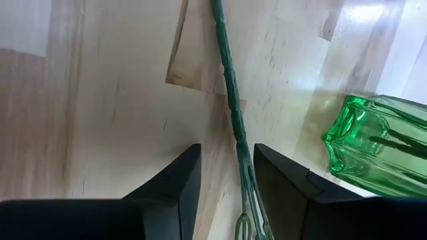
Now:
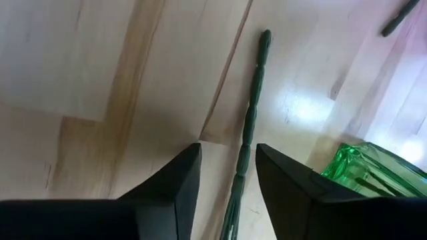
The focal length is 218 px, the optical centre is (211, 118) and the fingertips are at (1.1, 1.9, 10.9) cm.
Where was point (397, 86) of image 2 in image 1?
[409, 27]
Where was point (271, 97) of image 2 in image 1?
[248, 33]
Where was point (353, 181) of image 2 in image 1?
[367, 139]
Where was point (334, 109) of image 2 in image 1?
[331, 51]
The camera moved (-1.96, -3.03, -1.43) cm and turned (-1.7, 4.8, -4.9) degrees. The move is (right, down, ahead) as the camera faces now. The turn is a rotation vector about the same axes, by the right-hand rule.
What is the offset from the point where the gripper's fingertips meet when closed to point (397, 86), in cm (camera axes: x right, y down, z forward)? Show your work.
In image 1: (409, 27)
Lens distortion: small
Corrected for the turn = (409, 27) rotated by (1.7, -4.8, 4.9) degrees = (387, 42)
Shift in y = 42 − 86 = -44 px
Pixels from centre = 42 − 118 = -76 px
Depth = (focal length × move down − pixels from centre × move ahead) / shift = (218 × (-3.03) − (-76) × (-1.43)) / (-44) = (-660.54 − 108.68) / (-44) = -769.22 / (-44) = 17.5 cm
Right of the camera ≈ 15.2 cm
Down from the camera ≈ -2.6 cm
From the fingertips = (right, down, depth) − fingertips = (15.2, -2.6, 17.5) − (1.1, 1.9, 10.9) = (14.1, -4.5, 6.6) cm
If I closed now, would that point be between the fingertips? no
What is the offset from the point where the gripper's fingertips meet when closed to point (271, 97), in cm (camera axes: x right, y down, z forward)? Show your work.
In image 1: (248, 33)
Lens distortion: small
Corrected for the turn = (248, 33) rotated by (1.7, -4.8, 4.9) degrees = (237, 29)
Shift in y = 29 − 97 = -68 px
Pixels from centre = 29 − 118 = -89 px
Depth = (focal length × move down − pixels from centre × move ahead) / shift = (218 × (-3.03) − (-89) × (-1.43)) / (-68) = (-660.54 − 127.27) / (-68) = -787.81 / (-68) = 11.6 cm
Right of the camera = (x − centre x) × depth / focal length = (271 − 211) × 11.6 / 218 = 3.2 cm
Down from the camera = (y − centre y) × depth / focal length = (97 − 118) × 11.6 / 218 = -1.1 cm
From the fingertips = (right, down, depth) − fingertips = (3.2, -1.1, 11.6) − (1.1, 1.9, 10.9) = (2.1, -3.0, 0.7) cm
If I closed now, would that point be between the fingertips? no
